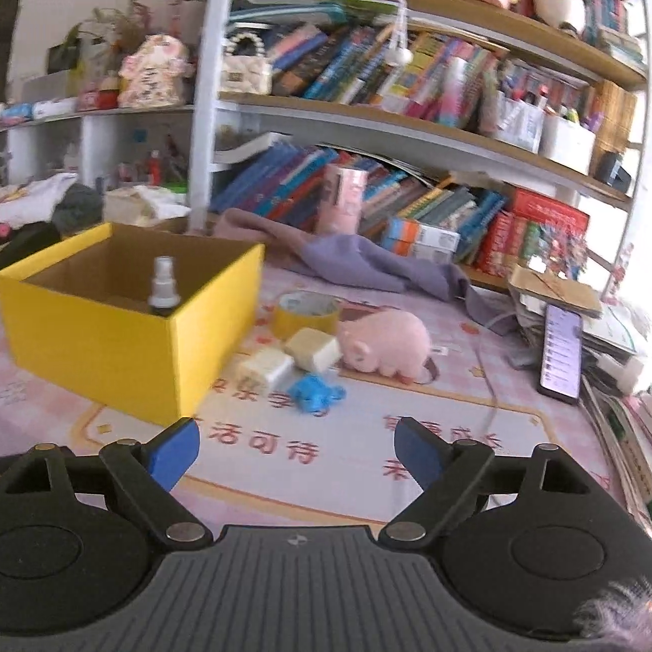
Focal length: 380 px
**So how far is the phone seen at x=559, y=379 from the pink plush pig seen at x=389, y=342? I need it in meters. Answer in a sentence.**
That's roughly 0.284 m.

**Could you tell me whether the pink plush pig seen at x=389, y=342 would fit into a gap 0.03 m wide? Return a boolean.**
False

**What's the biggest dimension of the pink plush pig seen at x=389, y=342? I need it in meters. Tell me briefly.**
0.110 m, roughly.

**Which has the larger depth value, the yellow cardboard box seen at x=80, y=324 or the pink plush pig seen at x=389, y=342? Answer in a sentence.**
That's the pink plush pig.

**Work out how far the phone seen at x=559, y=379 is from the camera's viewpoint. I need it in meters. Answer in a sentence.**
It's about 0.437 m away.

